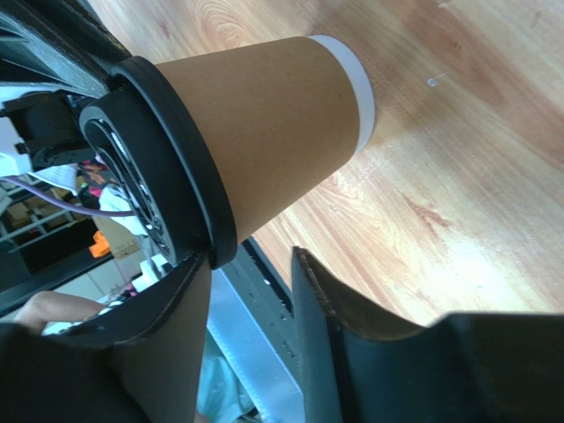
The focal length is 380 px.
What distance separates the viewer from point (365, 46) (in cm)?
16.0

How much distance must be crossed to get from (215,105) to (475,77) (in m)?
0.087

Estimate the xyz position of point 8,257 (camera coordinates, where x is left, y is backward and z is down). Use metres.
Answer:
(3.120, -4.049, 0.528)

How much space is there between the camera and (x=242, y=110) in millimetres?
127

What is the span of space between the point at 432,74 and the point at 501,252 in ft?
0.243

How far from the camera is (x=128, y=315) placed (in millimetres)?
78

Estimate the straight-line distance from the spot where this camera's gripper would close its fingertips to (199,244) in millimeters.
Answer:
28

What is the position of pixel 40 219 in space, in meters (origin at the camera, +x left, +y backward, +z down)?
(2.859, -4.235, 0.095)

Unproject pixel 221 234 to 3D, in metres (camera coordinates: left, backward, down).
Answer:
(0.020, -0.124, 0.007)

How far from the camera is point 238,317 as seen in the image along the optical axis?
0.571m

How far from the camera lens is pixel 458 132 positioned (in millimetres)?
145

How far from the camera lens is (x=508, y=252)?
6.01 inches

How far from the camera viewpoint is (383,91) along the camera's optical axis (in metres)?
0.163

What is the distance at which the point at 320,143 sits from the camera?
0.150 m

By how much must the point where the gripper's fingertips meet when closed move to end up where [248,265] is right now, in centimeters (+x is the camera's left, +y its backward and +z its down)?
(2.5, -27.3, 4.3)

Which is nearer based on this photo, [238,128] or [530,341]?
[530,341]

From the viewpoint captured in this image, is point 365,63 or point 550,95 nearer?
point 550,95

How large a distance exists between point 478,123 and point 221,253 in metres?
0.100

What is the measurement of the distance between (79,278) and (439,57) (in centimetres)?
456.7

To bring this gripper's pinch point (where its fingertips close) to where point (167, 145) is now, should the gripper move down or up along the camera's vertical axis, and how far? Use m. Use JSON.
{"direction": "up", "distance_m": 0.037}

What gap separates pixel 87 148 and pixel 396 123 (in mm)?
411

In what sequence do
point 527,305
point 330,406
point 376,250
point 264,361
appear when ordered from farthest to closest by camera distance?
point 264,361 → point 376,250 → point 527,305 → point 330,406

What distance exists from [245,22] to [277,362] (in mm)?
426

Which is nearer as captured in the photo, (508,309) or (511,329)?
(511,329)

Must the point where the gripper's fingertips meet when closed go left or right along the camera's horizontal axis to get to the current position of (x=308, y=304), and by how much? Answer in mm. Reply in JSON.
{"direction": "right", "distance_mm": 20}

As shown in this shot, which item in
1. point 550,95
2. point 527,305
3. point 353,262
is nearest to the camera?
point 550,95

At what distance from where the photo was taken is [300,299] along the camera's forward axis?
0.113 meters
